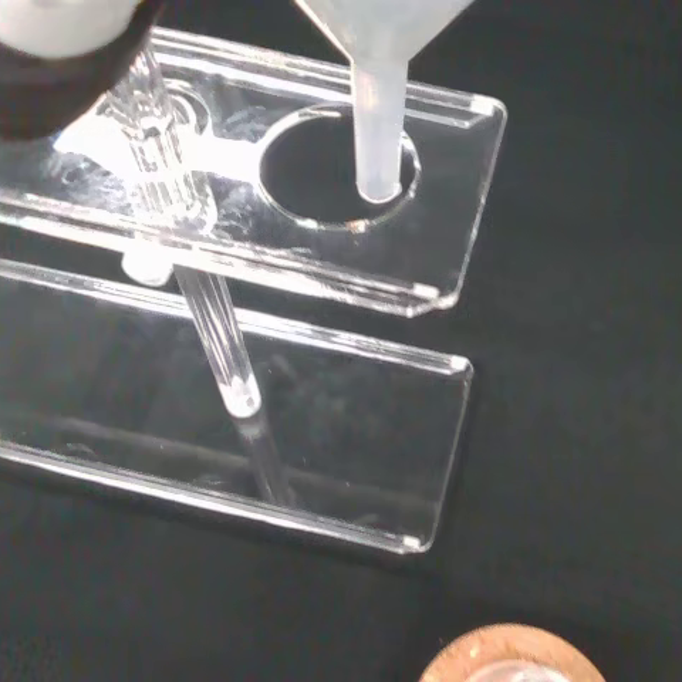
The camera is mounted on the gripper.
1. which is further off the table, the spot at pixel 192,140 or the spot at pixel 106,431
It's the spot at pixel 192,140.
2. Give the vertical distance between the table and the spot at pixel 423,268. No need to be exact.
It's 7 inches up.
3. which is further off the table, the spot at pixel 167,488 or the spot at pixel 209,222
It's the spot at pixel 209,222.
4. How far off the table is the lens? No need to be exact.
The camera is at 15 inches.
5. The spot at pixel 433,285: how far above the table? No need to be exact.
Its height is 7 inches.
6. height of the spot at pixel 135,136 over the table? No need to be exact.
Its height is 7 inches.
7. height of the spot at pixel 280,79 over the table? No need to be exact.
It's 7 inches up.
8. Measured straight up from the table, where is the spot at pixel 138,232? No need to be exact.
Its height is 7 inches.
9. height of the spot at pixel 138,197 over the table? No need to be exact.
Its height is 7 inches.
